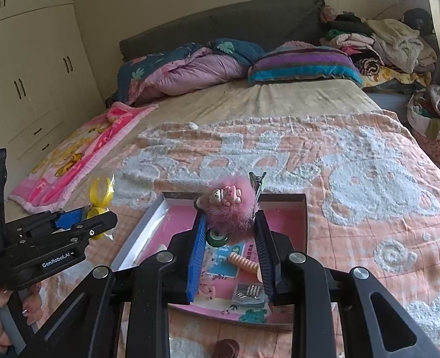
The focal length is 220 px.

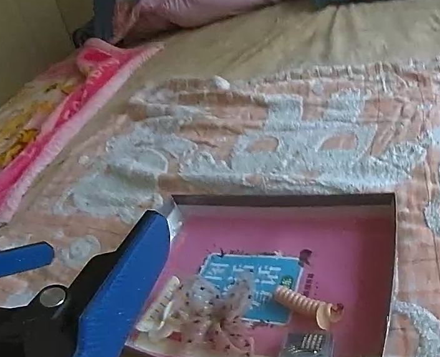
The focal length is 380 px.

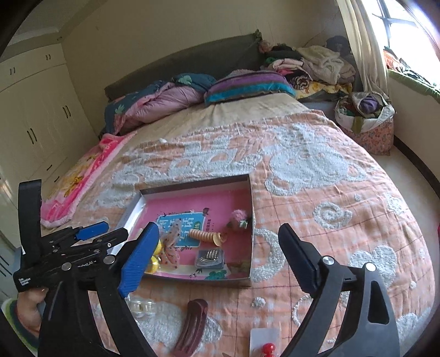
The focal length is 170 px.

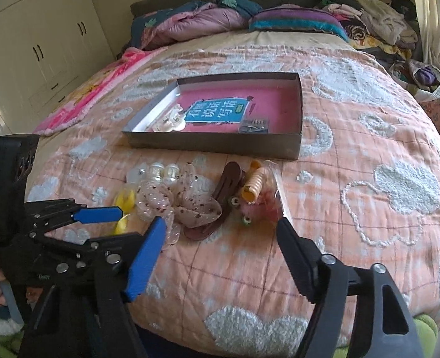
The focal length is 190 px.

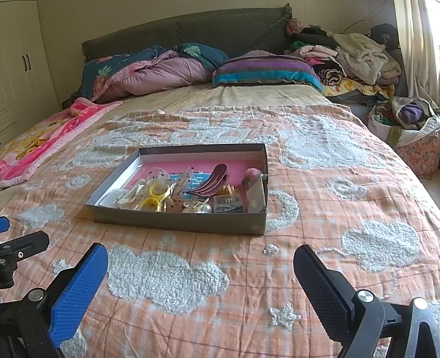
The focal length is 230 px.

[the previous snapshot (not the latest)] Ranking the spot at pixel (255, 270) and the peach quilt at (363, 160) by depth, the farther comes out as the peach quilt at (363, 160).
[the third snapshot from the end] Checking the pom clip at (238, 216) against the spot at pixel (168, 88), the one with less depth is the pom clip at (238, 216).
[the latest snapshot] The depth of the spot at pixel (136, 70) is 1320 millimeters.
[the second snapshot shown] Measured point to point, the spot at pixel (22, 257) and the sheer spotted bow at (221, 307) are 197 millimeters apart.
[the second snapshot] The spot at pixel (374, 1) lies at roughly 1006 millimeters from the camera.
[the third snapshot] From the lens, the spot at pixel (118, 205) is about 461 millimeters away.
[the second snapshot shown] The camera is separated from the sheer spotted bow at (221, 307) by 371 millimeters.
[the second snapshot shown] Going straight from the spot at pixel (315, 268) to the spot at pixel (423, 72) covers 445 millimeters.
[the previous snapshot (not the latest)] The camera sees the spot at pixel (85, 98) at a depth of 675 millimeters.
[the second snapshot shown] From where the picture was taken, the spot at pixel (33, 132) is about 1008 millimeters away.
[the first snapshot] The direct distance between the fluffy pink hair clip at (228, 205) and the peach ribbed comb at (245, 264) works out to 214 millimeters.
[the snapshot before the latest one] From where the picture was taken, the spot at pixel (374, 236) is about 155 millimeters away.
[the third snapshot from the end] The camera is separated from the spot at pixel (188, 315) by 190 millimeters.
